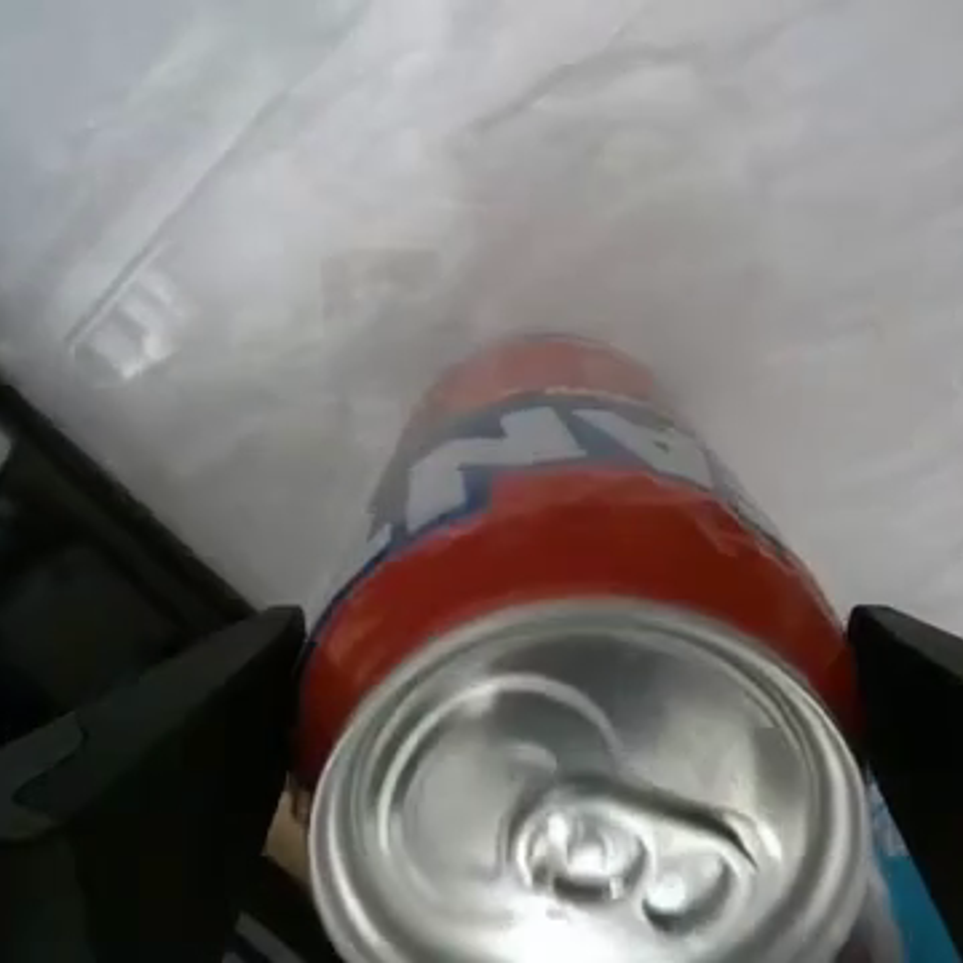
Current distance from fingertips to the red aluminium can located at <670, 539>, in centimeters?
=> 3.4 cm
